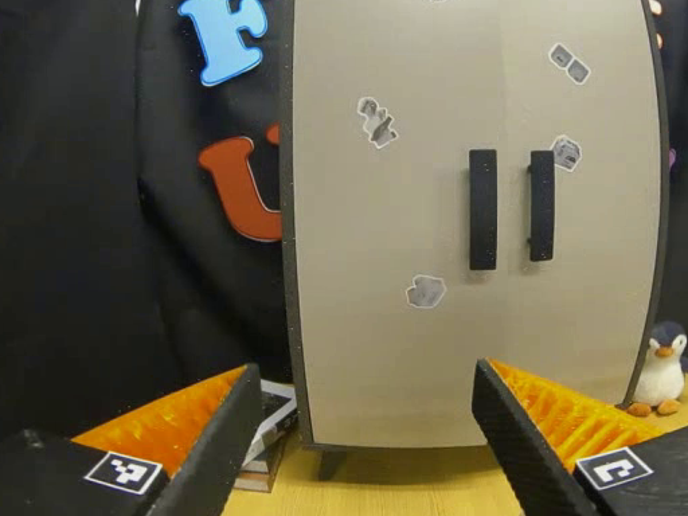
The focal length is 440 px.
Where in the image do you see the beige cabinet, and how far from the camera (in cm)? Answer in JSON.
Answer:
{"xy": [382, 200], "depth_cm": 47.9}

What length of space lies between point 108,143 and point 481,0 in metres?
0.843

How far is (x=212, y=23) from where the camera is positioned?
0.887 meters

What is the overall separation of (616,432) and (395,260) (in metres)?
0.409

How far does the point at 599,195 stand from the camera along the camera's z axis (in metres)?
0.471

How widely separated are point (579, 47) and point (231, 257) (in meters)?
0.926

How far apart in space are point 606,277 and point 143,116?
1062 mm

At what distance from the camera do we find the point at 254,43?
90.6 centimetres

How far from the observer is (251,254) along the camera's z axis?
3.524ft

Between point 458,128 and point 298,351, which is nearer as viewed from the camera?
point 458,128

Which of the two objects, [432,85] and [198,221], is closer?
[432,85]

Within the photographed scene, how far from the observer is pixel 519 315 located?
515 mm

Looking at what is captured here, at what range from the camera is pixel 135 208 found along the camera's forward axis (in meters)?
0.974

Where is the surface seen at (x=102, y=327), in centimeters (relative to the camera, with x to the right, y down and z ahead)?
(-54.7, 20.4, 86.9)

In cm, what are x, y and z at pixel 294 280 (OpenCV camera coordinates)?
(-5.8, 3.1, 50.8)

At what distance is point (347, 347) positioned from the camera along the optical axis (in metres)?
0.531

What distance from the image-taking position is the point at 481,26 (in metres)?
0.422

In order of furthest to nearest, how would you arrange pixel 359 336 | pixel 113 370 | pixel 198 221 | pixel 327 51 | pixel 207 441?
pixel 198 221
pixel 113 370
pixel 359 336
pixel 327 51
pixel 207 441

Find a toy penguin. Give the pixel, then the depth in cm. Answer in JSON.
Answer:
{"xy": [661, 368], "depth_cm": 65.7}
